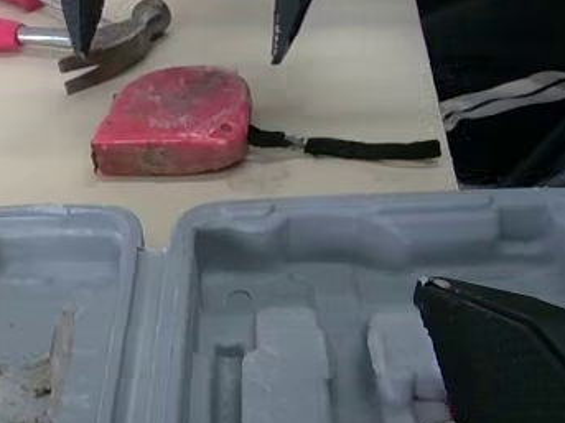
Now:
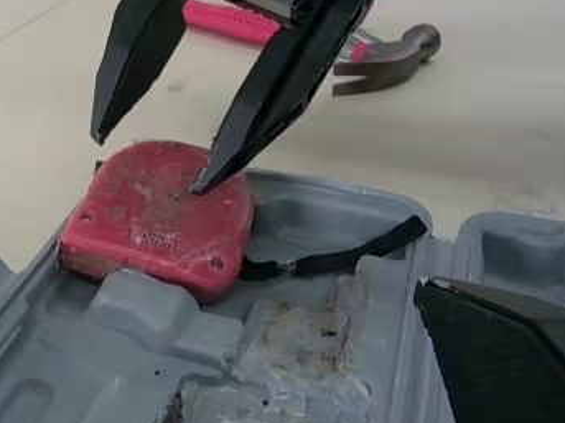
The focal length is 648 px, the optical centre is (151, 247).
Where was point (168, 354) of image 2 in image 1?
out of view
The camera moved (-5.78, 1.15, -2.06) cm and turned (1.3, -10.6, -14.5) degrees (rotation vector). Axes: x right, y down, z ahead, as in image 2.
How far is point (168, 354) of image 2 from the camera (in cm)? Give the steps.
In image 1: out of view, so can't triangulate
Depth by eye ~ 18.5 cm
